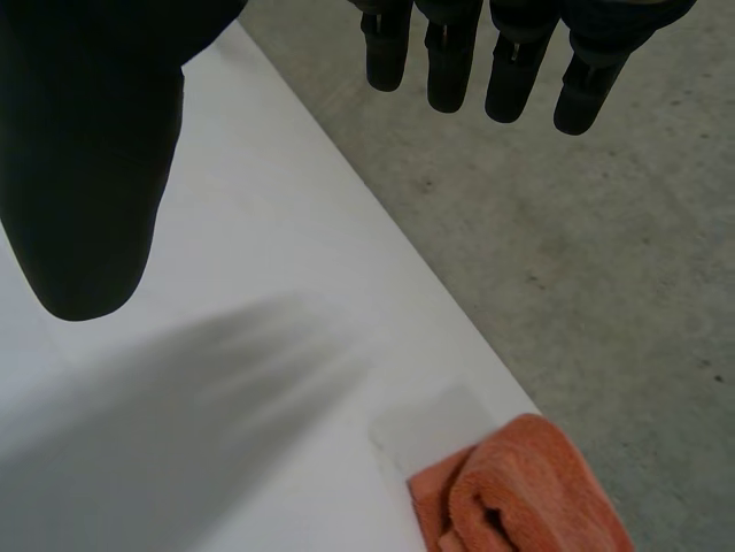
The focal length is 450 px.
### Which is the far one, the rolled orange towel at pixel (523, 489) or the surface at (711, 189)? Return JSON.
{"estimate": "surface at (711, 189)"}

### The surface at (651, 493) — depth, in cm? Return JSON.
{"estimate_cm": 61.0}

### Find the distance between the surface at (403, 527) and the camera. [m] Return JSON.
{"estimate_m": 0.286}

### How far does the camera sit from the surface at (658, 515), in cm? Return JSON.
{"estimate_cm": 61.0}

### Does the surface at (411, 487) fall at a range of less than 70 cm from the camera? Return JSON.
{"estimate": true}

